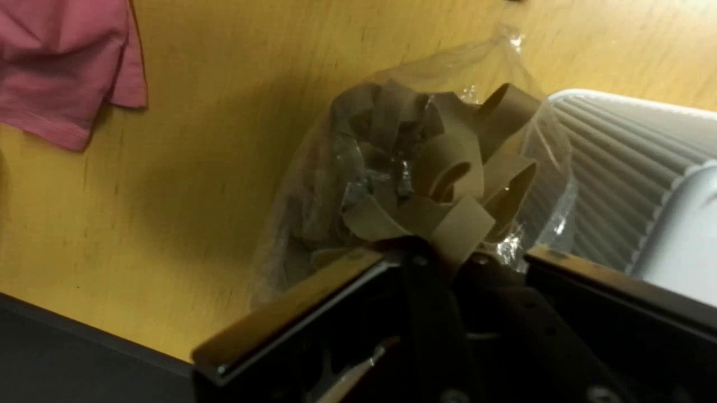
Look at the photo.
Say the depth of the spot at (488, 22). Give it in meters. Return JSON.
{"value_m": 0.277}

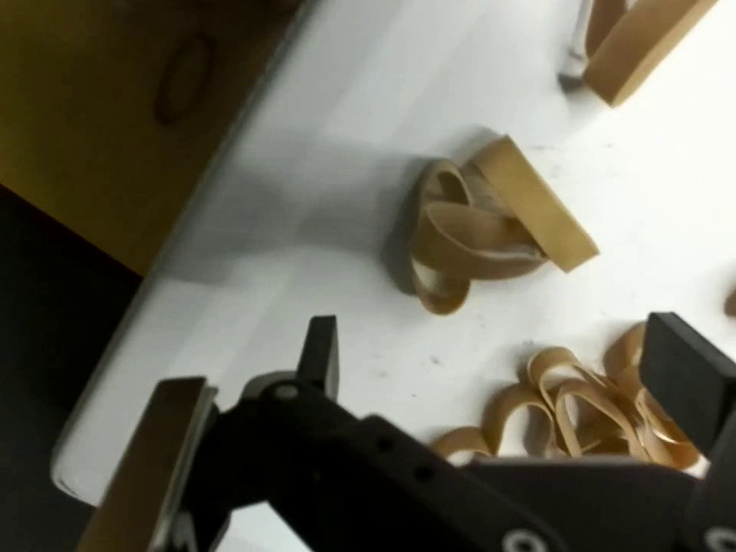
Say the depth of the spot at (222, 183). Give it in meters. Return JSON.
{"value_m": 0.189}

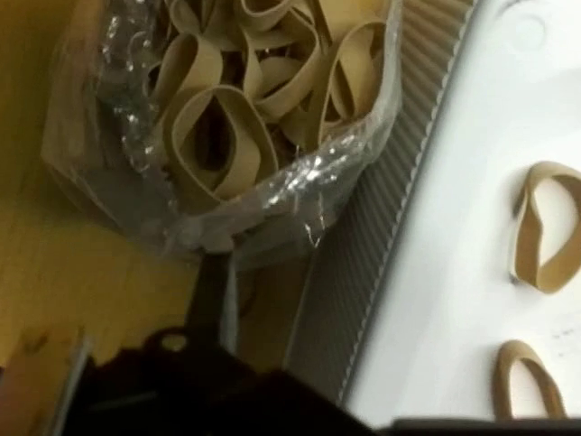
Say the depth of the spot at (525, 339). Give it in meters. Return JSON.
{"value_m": 0.275}

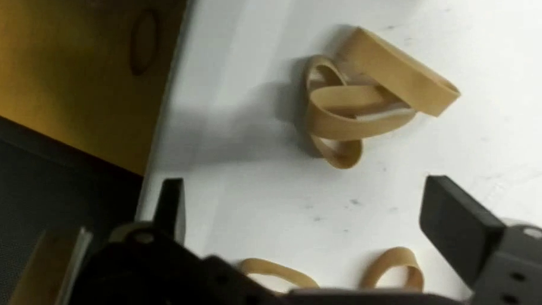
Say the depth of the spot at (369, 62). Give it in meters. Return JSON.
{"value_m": 0.187}

